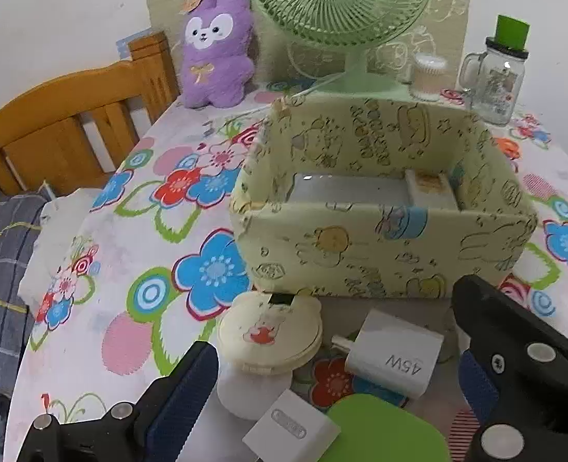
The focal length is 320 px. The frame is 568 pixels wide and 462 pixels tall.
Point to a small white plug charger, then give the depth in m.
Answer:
(292, 433), 0.155 m

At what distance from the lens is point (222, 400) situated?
18.9 cm

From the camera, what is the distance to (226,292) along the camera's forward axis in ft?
0.869

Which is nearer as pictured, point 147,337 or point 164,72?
point 147,337

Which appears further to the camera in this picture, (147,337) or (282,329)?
(147,337)

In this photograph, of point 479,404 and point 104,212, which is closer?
point 479,404

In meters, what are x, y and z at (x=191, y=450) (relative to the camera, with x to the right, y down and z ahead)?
(-0.072, 0.150, 0.178)

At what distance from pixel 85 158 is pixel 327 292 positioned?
808 millimetres

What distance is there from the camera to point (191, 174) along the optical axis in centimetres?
39.0

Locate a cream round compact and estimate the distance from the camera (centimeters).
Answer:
(271, 335), 20.5 centimeters

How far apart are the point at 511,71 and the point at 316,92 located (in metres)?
0.316

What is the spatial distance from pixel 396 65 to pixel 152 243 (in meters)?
0.520

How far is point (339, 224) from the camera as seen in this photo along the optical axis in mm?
174

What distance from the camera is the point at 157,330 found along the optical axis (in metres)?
0.247

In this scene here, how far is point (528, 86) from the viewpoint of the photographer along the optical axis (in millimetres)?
470

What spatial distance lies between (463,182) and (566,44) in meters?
0.531

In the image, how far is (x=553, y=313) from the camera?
20.0 cm

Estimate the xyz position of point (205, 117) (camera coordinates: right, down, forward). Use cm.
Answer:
(-13.4, -18.8, 49.7)

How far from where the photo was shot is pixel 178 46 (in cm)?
53.8
